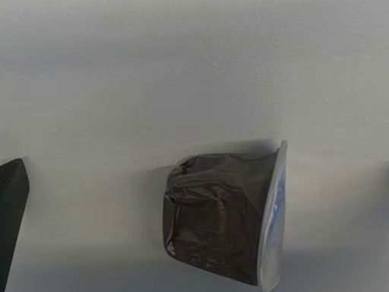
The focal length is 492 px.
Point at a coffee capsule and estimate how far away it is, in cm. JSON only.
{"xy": [226, 218], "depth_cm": 10.8}
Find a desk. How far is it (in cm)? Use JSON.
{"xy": [176, 14], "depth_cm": 11.2}
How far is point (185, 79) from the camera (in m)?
0.12
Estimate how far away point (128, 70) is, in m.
0.12
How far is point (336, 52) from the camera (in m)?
0.12
